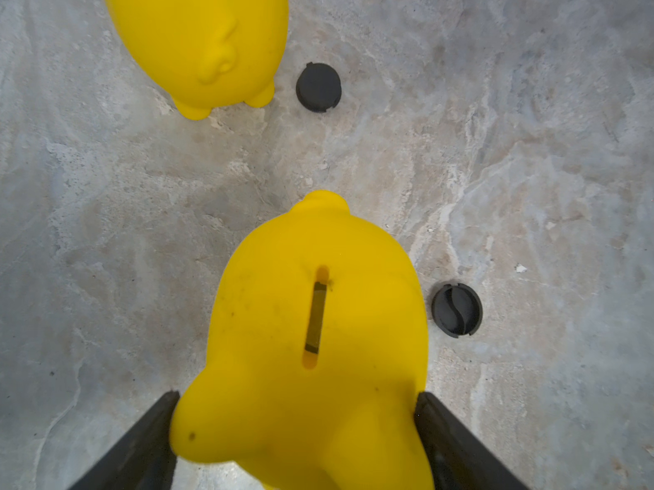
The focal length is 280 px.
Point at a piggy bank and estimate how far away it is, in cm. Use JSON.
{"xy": [205, 42], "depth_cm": 13.1}
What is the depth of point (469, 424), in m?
0.196
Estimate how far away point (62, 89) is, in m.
0.201
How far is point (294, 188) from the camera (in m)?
0.206
